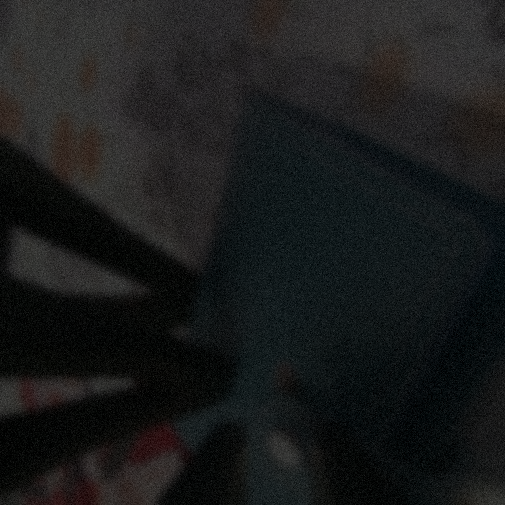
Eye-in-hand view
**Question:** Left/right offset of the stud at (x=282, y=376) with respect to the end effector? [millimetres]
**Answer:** 1 mm left

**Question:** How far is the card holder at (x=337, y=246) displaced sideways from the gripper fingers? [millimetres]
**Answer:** 10 mm right

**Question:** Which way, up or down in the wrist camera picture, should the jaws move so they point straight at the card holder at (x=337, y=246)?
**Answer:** Up

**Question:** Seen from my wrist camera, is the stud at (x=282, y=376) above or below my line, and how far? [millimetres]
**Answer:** 3 mm up

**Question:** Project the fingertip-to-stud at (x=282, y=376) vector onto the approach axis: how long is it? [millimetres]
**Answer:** 18 mm

